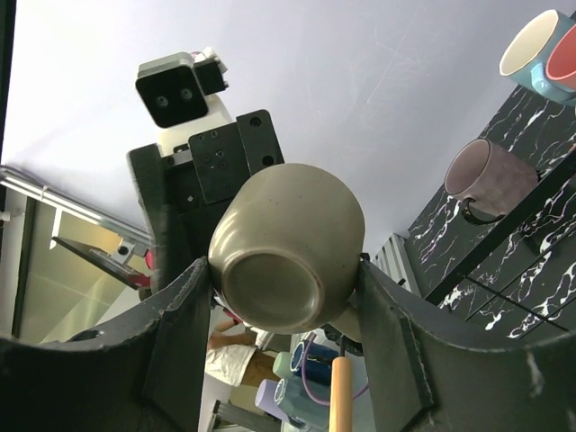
From where the picture was taken, the spot at pixel <496, 75> is about 0.640 m away.
From the spot at pixel <531, 75> to the spot at pixel <427, 334> it is 0.476 m.
Of the two, the spot at pixel <174, 63> and the spot at pixel <531, 75>, the farther is the spot at pixel <531, 75>.
The estimated depth of the spot at pixel <53, 166> from the camera is 0.846 m.
Comparing how far the spot at pixel <427, 334> and the spot at pixel <285, 139> are from the camera, the nearer is the spot at pixel <427, 334>.
